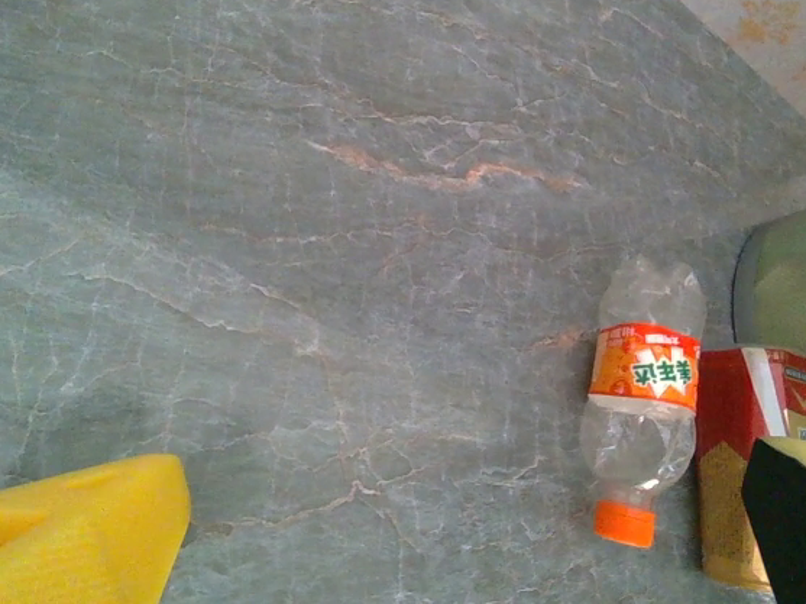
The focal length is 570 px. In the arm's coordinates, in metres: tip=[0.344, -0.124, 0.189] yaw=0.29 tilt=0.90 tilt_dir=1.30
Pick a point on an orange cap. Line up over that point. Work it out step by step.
Orange cap: at (628, 525)
Spot straight below the gripper: (232, 441)
Error right in the image ≈ 0.190 m
Error up in the image ≈ -0.045 m
Image right, in the arm's axes = (cos(yaw), sin(yaw)) = (cos(0.29), sin(0.29)) = (0.958, 0.286)
Image up, in the arm's axes = (-sin(yaw), cos(yaw)) = (-0.286, 0.958)
Move = error right * image right + error up * image up = 0.190 * (0.958, 0.286) + (-0.045) * (-0.286, 0.958) = (0.195, 0.011) m
Target = tip + move = (0.344, -0.124) + (0.195, 0.011) = (0.539, -0.113) m
Length of the move = sqrt(0.195^2 + 0.011^2) = 0.195 m
Lined up to begin with (within 0.02 m)? 0.195 >= 0.02, so no
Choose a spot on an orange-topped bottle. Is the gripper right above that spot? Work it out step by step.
Orange-topped bottle: at (638, 422)
Spot straight below the gripper: (232, 441)
Error right in the image ≈ 0.193 m
Error up in the image ≈ 0.005 m
Image right, in the arm's axes = (cos(yaw), sin(yaw)) = (cos(0.29), sin(0.29)) = (0.958, 0.286)
Image up, in the arm's axes = (-sin(yaw), cos(yaw)) = (-0.286, 0.958)
Move = error right * image right + error up * image up = 0.193 * (0.958, 0.286) + 0.005 * (-0.286, 0.958) = (0.183, 0.060) m
Target = tip + move = (0.344, -0.124) + (0.183, 0.060) = (0.527, -0.064) m
Length of the move = sqrt(0.183^2 + 0.060^2) = 0.193 m
Lined up (within 0.02 m)? 0.193 >= 0.02, so no
